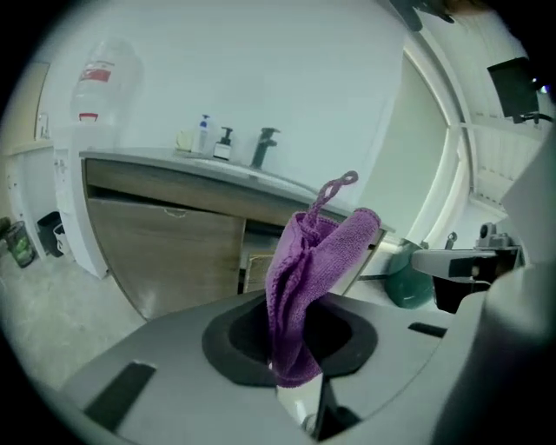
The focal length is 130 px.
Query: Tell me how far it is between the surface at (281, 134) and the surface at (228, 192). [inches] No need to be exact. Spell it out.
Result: twenty-one inches
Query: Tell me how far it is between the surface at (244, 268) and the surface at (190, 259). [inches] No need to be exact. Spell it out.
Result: five inches
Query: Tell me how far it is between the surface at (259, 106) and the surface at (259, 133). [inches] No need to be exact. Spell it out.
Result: five inches
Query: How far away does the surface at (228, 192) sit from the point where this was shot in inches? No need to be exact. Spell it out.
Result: eight inches
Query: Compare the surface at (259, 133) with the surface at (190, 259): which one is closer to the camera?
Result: the surface at (190, 259)
